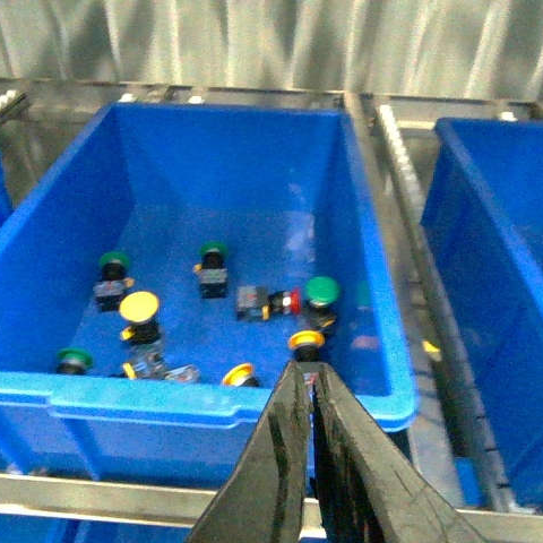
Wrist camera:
- What would you say the width of the yellow button is? Tell me briefly.
- Approximately 4.6 cm.
- Estimate depth: the yellow button. Tell me briefly.
- 51.6 cm.
- How far off is the small red-tipped switch from whoever took this picture? Tell me briefly.
- 56.7 cm.
